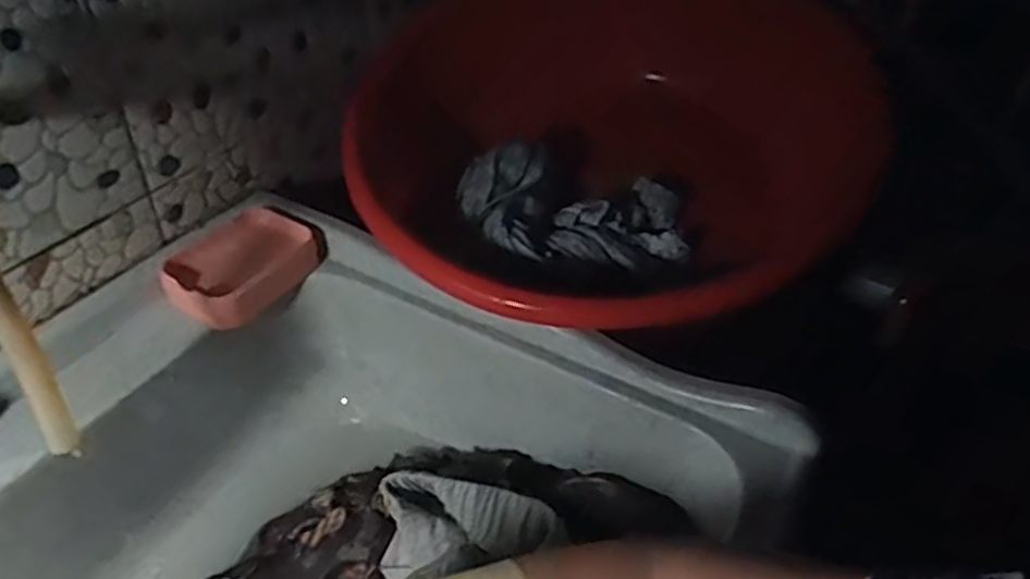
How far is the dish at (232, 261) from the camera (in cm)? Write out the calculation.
Opposite edges: (178, 308), (310, 225)
Physical size ≈ 14.1 cm
Size in the image = √((310 - 178)² + (308 - 225)²) = 156 px
Focal length ≈ 760 px
Distance = focal length · physical size / size in the image = 760 · 14.1 / 156 = 68.7 cm
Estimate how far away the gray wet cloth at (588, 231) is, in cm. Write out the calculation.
Opposite edges: (458, 181), (692, 253)
Physical size ≈ 26.1 cm
Size in the image = √((692 - 458)² + (253 - 181)²) = 245 px
Distance = focal length · physical size / size in the image = 760 · 26.1 / 245 = 81.0 cm
